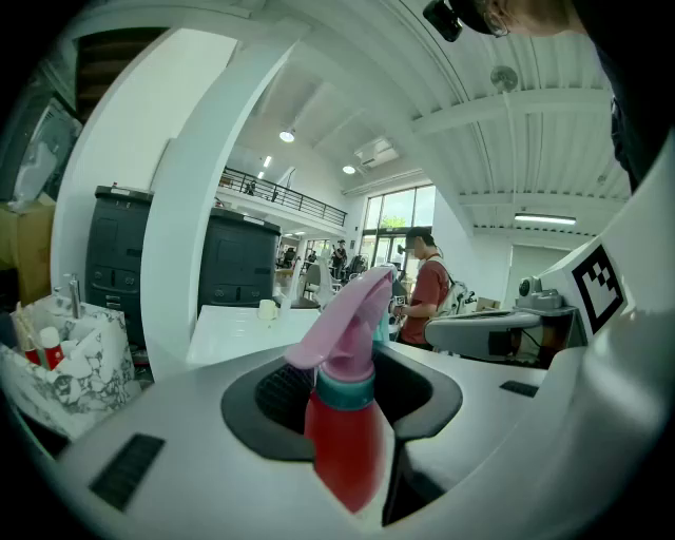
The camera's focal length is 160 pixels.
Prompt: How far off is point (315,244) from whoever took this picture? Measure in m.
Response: 7.39

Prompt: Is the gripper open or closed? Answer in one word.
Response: Open

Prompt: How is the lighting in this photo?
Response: Bright, with daylight and ceiling lights

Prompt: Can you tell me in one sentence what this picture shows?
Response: A wide fisheye view from a gripper shows a red spray bottle with a pink nozzle up close, inside a bright white room with a railed upper level and people in the background.

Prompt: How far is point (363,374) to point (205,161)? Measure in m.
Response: 0.81

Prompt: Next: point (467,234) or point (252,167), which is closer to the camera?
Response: point (467,234)

